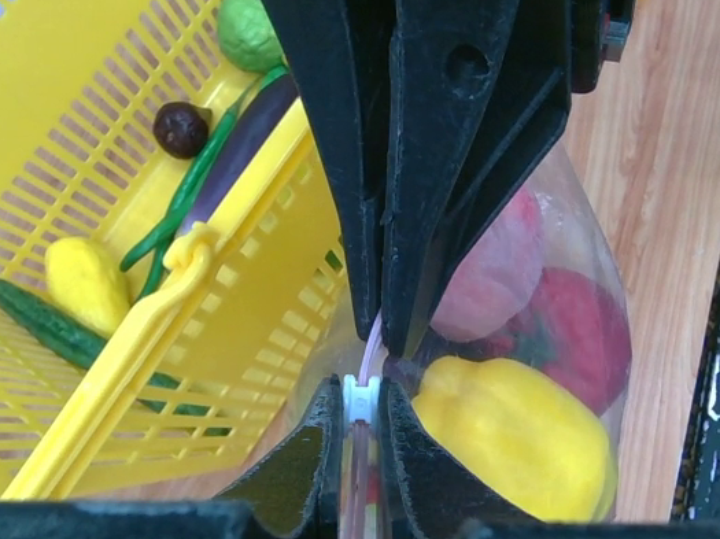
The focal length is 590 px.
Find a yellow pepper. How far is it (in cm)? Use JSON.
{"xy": [517, 429], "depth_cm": 20.7}
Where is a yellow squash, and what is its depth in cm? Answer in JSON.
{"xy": [85, 279], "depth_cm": 49.2}
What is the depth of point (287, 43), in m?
0.114
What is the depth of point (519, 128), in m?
0.140
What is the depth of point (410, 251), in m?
0.132
